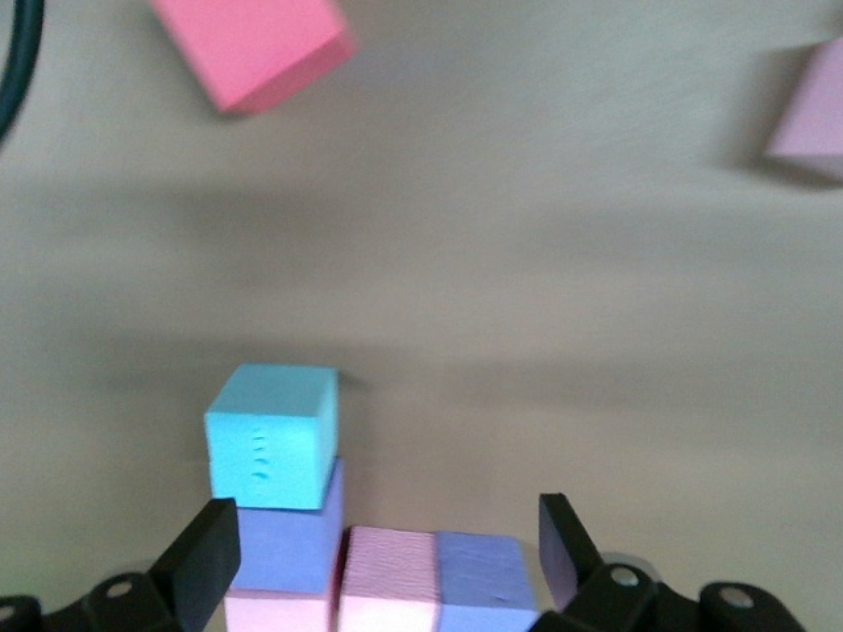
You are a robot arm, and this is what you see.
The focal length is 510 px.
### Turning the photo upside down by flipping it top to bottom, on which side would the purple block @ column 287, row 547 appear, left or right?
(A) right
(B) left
(B)

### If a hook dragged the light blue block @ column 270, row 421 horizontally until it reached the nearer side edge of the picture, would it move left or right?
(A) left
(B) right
(A)

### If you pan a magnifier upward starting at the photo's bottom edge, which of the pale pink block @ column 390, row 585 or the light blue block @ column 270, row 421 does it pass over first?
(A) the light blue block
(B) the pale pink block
(B)

